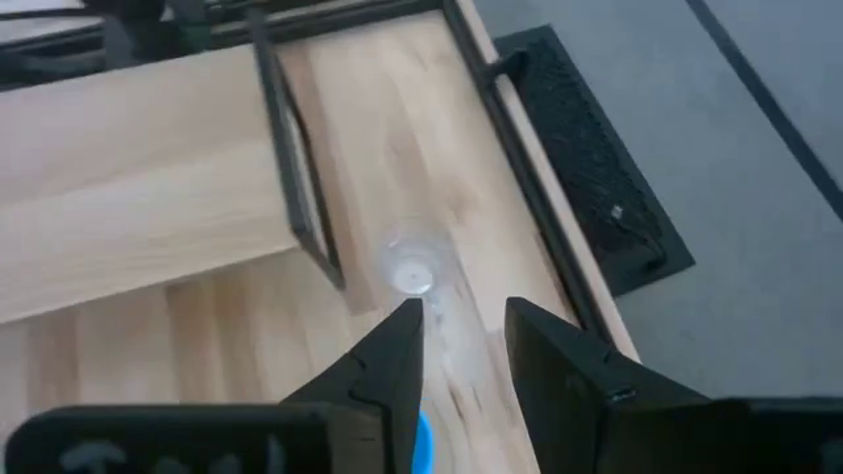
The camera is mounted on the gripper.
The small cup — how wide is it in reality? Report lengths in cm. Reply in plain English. To grasp the small cup, the gripper must open about 7.9 centimetres.
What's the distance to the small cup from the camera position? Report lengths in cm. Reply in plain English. The scene depth at the small cup is 46.0 centimetres.
